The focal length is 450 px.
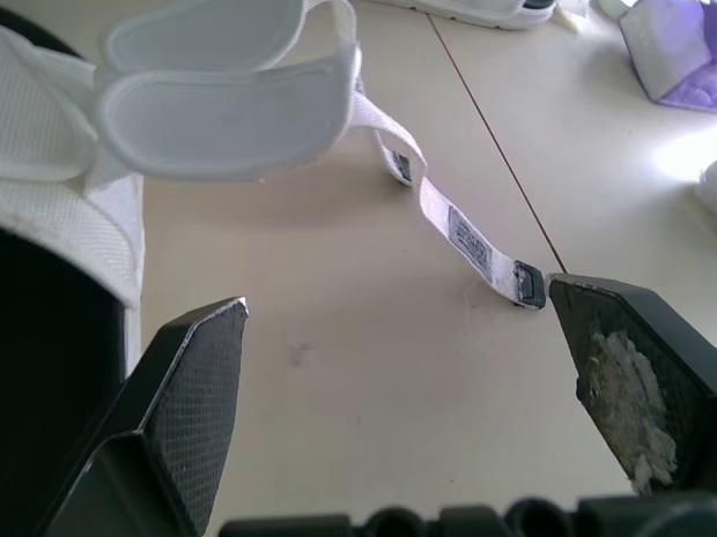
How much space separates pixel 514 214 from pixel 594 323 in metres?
0.19

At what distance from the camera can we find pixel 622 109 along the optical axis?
0.37 metres

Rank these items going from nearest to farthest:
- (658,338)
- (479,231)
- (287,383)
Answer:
1. (658,338)
2. (287,383)
3. (479,231)

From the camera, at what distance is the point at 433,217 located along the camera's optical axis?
20.8cm

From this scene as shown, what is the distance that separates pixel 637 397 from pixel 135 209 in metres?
0.16

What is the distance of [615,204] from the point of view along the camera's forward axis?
29.2cm

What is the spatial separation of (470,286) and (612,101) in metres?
0.26

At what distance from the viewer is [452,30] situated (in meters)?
0.33

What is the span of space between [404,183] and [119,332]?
0.503 ft

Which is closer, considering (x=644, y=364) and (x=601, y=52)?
(x=644, y=364)

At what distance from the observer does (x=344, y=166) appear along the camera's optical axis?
23.0 cm

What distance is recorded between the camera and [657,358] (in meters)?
0.06

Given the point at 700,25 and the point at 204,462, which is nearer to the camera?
the point at 204,462

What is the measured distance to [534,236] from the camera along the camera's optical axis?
0.25 metres

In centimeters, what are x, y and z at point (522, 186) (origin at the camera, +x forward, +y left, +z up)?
(27.3, -10.0, 5.0)

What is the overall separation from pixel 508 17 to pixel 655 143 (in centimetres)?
15.4

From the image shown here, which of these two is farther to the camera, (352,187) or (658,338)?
(352,187)

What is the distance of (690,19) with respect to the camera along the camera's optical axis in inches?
13.32

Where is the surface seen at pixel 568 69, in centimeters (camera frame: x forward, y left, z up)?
(36.7, -17.4, 16.4)

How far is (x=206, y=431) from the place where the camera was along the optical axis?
0.252 feet

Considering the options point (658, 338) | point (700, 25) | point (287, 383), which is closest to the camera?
point (658, 338)

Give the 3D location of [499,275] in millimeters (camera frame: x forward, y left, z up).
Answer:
(222, -70, -4)
